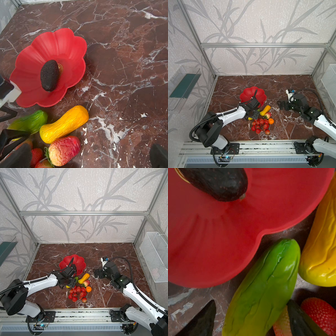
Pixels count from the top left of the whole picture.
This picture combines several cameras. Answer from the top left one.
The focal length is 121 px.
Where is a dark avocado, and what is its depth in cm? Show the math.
Position in the image: (50, 75)
Opposite edges: (44, 89), (55, 61)
Span in pixels = √((55 - 44)² + (89 - 61)²) = 30 px
Actual span ≈ 8.5 cm
Distance from the camera = focal length · actual span / span in pixels = 121 · 8.5 / 30 = 34.3 cm
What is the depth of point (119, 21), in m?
0.409
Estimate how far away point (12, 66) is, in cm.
47.5
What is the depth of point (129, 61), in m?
0.334
